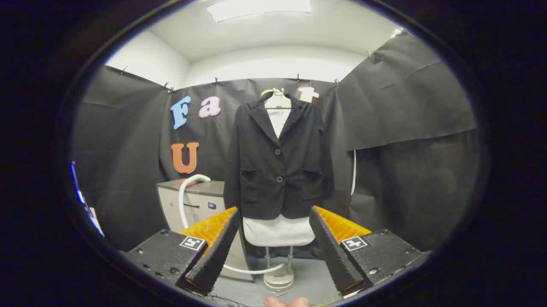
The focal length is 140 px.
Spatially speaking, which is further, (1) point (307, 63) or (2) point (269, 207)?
(1) point (307, 63)

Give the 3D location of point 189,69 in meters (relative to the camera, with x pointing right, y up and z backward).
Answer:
(-1.161, 1.292, -1.146)

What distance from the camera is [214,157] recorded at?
3.413 feet

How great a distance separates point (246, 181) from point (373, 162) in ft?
2.78

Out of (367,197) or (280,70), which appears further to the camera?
(280,70)

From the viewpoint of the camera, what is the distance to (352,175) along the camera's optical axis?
3.391 ft

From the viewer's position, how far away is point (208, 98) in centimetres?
106.5

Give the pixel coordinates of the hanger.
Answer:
(277, 98)

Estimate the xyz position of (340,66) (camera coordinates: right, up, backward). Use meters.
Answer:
(0.747, 1.211, -1.154)

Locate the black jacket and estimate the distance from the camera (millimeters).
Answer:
(277, 162), 579 millimeters

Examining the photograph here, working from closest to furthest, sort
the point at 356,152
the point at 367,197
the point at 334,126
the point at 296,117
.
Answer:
the point at 296,117 → the point at 367,197 → the point at 356,152 → the point at 334,126

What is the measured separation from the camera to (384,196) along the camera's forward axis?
658mm

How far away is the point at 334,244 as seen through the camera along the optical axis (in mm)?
69

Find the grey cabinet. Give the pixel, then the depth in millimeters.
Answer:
(196, 204), 553 millimeters

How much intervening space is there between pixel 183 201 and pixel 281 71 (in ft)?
4.93

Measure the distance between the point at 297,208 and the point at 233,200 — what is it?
0.898 ft

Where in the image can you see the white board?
(278, 230)

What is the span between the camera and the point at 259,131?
0.61 m

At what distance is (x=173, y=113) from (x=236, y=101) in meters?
0.68

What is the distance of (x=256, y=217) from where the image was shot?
1.688 ft

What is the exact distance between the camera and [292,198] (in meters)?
0.54
